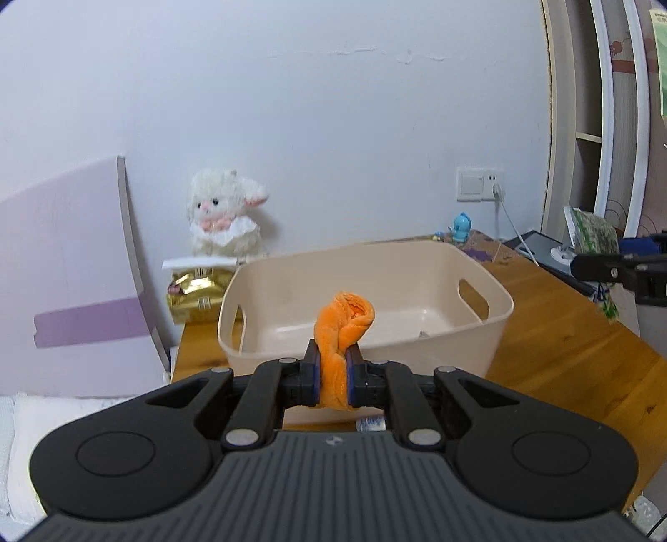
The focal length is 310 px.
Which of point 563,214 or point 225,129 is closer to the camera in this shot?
point 225,129

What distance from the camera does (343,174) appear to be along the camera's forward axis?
680mm

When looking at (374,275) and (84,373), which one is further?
(84,373)

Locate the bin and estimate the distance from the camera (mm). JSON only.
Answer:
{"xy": [492, 338], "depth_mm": 274}

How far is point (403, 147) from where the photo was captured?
68.5 centimetres

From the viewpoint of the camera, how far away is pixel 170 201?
600mm

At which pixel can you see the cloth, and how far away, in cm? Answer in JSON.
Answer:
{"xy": [340, 329], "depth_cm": 14.4}

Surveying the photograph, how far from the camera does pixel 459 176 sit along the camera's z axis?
2.468 feet

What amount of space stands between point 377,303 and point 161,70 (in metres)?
0.63

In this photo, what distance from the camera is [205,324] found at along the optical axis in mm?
485

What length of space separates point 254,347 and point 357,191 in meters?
0.45

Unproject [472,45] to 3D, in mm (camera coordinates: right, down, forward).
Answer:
(362, -596, 597)

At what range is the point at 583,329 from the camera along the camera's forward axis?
398mm

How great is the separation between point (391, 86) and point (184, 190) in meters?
0.52

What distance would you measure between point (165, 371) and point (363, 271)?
526 mm

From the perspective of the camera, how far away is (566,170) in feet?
2.67

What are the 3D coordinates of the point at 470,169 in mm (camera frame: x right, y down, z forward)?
(363, -275, 752)

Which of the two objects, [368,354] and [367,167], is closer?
[368,354]

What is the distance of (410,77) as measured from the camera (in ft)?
2.01
